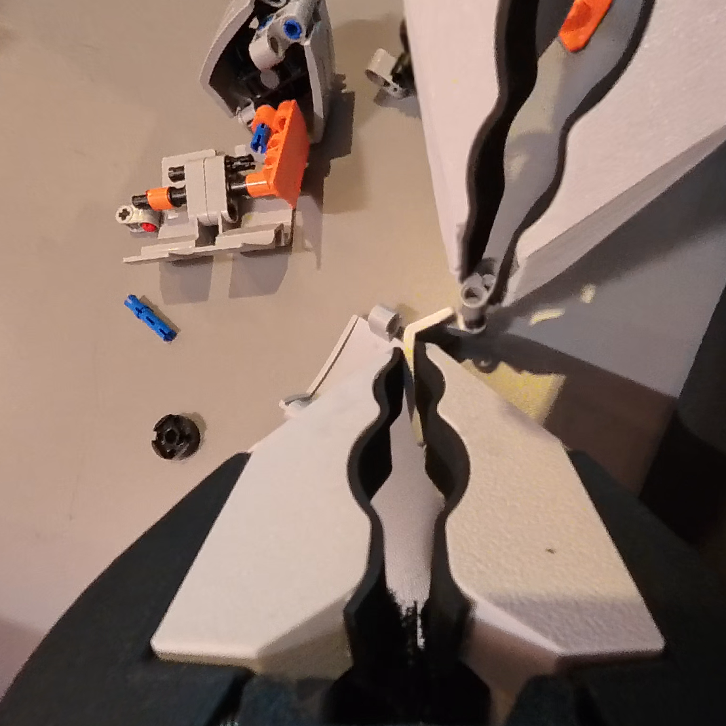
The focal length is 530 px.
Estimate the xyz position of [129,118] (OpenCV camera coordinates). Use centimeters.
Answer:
(-9.4, -9.9, 23.8)

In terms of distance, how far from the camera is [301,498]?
8.5 cm

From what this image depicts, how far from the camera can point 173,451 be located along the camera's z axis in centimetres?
18.6

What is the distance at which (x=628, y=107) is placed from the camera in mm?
88

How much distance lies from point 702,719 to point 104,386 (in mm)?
208

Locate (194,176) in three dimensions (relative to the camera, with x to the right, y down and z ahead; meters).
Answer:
(-0.057, -0.064, 0.199)

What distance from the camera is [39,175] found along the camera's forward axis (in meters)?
0.248

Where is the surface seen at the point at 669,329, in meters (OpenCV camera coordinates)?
(0.088, -0.009, 0.144)

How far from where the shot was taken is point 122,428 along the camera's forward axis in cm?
20.1

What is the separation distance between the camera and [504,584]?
6.7cm

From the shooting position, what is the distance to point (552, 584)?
0.218ft

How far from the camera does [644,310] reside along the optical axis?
0.148 m

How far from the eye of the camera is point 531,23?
101 millimetres
